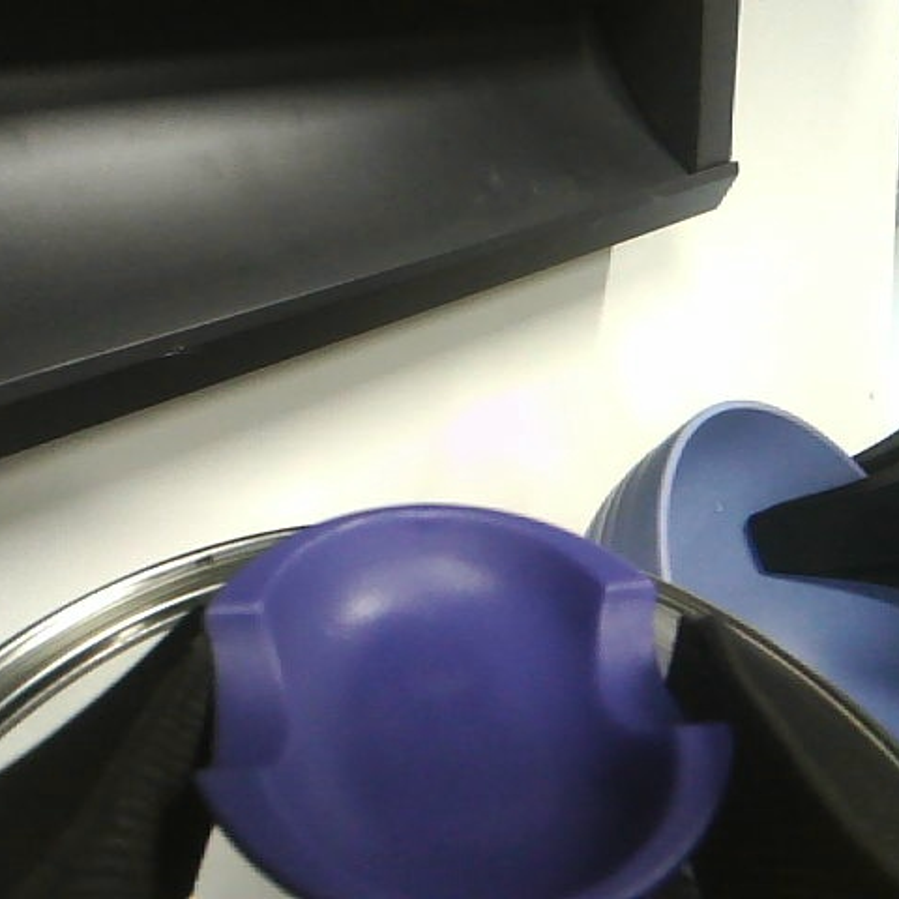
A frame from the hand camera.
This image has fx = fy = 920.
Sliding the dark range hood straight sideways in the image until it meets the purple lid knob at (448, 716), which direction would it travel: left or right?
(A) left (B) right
B
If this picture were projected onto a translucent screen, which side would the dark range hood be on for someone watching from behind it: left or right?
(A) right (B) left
A
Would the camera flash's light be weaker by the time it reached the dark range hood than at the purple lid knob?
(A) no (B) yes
B
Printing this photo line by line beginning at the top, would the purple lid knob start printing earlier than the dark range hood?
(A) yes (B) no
B
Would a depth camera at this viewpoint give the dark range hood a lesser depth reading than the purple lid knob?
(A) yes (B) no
B
